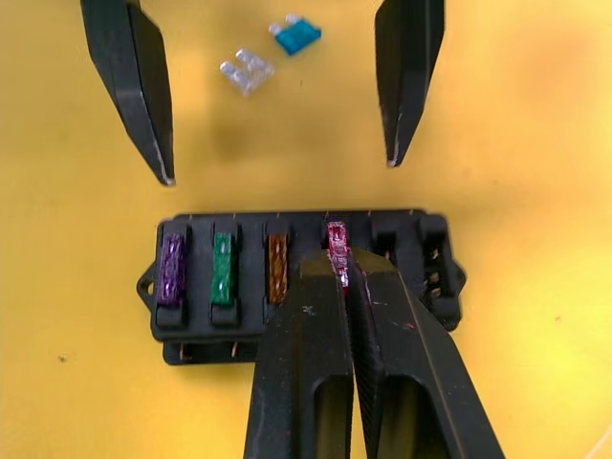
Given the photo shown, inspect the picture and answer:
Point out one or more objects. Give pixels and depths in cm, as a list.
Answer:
- teal fuse (297, 35): 16.7 cm
- red fuse (336, 238): 10.8 cm
- pale grey fuse (247, 72): 16.4 cm

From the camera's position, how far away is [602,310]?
0.137 metres

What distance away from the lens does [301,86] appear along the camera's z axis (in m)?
0.164

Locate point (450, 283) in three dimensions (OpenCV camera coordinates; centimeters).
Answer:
(4.5, 1.8, 11.4)

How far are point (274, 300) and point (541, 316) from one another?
0.099 meters

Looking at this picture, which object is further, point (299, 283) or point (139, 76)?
point (139, 76)

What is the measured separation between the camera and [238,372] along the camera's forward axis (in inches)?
5.02

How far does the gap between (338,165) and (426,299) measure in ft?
0.211

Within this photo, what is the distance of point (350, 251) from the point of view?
0.102m

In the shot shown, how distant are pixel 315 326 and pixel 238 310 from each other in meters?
0.050

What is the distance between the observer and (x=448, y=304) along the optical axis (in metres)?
0.112

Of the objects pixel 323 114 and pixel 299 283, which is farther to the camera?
pixel 323 114

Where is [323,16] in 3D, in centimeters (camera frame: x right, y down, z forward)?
(0.9, -10.0, 17.8)

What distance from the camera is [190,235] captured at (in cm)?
11.6

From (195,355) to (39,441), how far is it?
0.180 feet

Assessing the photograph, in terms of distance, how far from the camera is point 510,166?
155mm

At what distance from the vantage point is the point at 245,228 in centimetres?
11.9

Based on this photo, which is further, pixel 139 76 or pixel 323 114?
pixel 323 114
